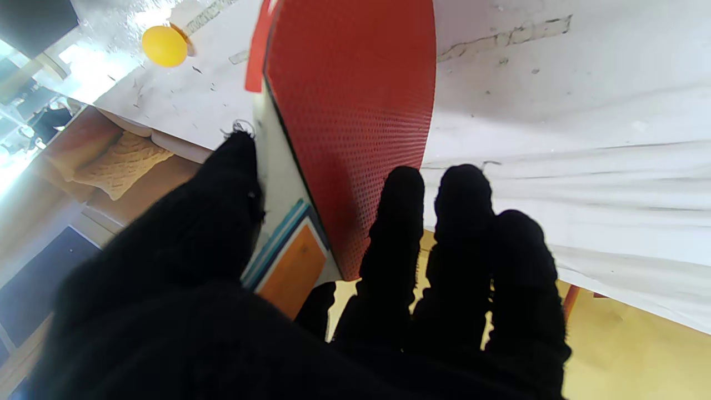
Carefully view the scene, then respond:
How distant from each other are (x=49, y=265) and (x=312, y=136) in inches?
35.11

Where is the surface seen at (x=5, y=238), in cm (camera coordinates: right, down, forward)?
(-88.2, 9.0, 75.1)

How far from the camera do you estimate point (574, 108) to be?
0.613 feet

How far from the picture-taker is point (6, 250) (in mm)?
730

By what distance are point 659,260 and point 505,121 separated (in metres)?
0.200

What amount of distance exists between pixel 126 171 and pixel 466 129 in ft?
2.883

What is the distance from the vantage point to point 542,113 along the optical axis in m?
0.200

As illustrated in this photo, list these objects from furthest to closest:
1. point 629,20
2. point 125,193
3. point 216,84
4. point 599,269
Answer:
point 125,193, point 216,84, point 599,269, point 629,20

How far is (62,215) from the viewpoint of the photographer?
755 mm

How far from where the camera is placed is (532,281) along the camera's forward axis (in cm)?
9.9

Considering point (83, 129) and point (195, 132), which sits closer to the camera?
point (195, 132)

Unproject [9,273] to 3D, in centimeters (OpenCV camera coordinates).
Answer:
(-78.9, 16.0, 67.8)

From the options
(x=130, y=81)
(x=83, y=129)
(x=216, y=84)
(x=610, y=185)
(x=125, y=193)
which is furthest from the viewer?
(x=83, y=129)

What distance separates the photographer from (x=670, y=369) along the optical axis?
13.58 inches

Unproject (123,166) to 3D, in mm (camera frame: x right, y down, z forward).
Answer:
(-616, -98, 805)

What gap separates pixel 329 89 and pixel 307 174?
0.026 m

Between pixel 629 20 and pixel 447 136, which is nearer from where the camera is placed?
pixel 629 20

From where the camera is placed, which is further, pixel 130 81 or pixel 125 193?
pixel 125 193

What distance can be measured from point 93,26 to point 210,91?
17.5 cm

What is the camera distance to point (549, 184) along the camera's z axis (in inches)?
9.86

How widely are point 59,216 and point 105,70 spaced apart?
1.624 feet

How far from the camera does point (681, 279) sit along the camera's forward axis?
269 mm

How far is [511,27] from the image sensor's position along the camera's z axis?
165mm
